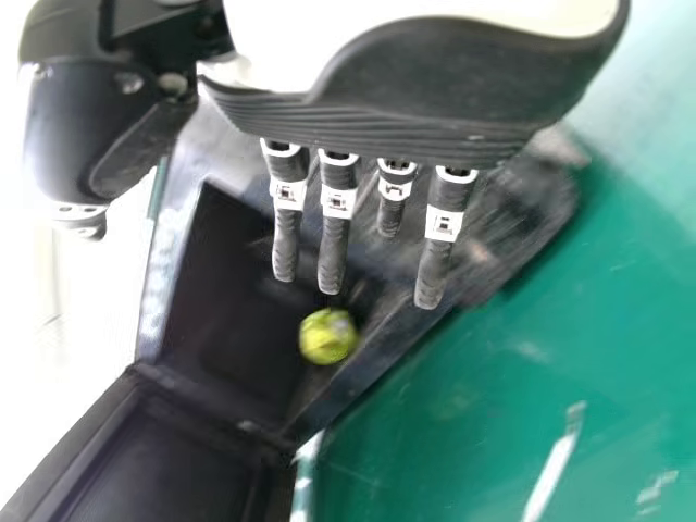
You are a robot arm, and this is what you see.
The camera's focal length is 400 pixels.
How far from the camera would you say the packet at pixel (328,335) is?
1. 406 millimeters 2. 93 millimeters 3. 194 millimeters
1
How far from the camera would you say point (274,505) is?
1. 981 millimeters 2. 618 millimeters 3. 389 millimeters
3
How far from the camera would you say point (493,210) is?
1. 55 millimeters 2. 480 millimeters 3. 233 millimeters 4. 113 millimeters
3
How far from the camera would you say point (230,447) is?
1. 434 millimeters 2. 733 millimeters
1
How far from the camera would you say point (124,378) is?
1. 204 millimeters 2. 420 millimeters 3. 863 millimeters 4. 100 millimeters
2
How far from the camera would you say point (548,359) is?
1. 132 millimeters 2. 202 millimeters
2
